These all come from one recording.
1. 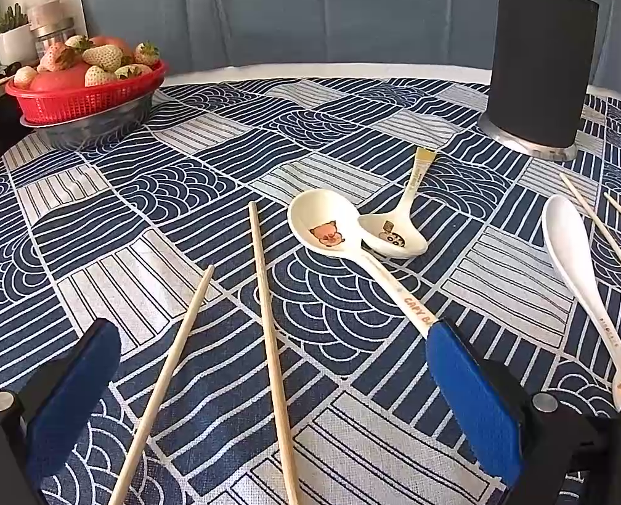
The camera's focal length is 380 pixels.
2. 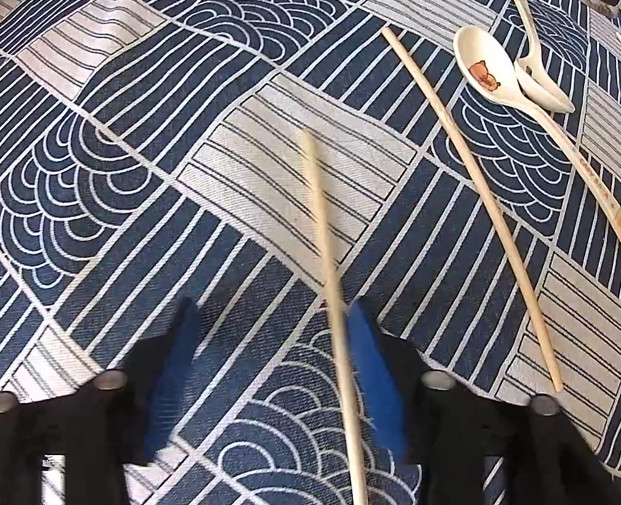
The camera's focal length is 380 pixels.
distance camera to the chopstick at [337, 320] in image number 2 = 131 millimetres
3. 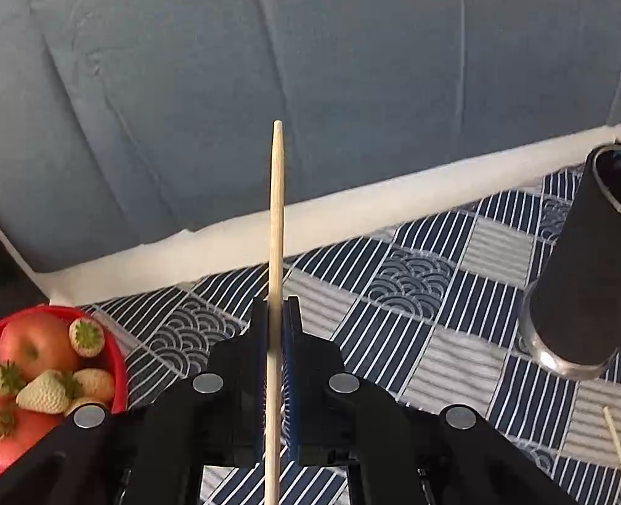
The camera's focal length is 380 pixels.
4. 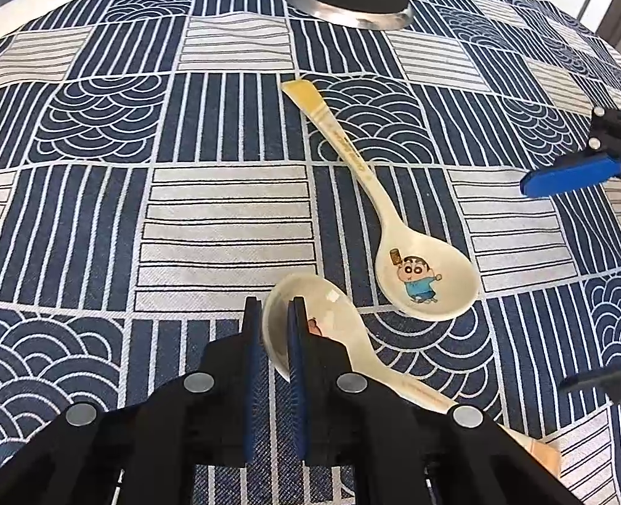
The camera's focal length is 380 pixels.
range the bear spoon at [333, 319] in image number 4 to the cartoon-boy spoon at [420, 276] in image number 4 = 46 millimetres
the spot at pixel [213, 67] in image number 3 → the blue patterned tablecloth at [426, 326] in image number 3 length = 297 millimetres
